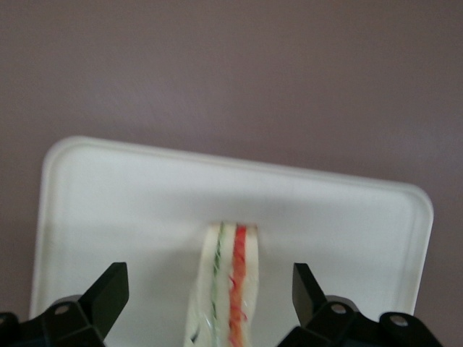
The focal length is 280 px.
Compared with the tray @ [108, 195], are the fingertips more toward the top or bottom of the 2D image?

The fingertips are nearer the bottom of the 2D image than the tray @ [108, 195].

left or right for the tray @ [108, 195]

Left for the tray @ [108, 195].

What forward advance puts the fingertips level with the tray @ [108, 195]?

10.8 cm ahead.

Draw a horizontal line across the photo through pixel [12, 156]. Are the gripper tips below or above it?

In the photo, the gripper tips are below pixel [12, 156].

